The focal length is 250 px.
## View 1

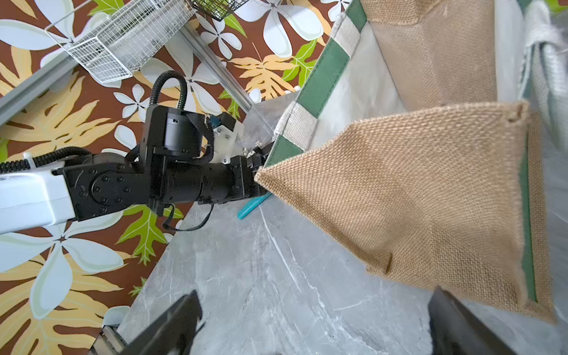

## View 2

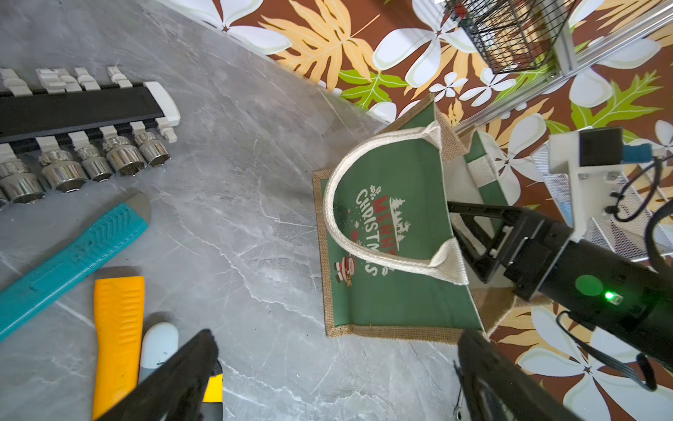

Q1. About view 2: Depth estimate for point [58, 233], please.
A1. 216 mm

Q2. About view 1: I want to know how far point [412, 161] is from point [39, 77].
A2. 719 mm

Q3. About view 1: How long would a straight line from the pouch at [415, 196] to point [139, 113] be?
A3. 736 mm

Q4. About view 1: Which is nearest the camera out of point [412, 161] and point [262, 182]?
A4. Point [412, 161]

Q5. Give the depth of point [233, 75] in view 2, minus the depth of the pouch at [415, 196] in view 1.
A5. 185 mm

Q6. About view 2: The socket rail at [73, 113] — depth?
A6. 233 mm

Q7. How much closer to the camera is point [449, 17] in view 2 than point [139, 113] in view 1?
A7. 234 mm

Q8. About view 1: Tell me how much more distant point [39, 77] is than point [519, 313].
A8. 327 mm

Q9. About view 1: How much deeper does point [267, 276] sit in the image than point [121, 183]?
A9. 126 mm

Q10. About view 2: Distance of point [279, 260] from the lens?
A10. 349 mm

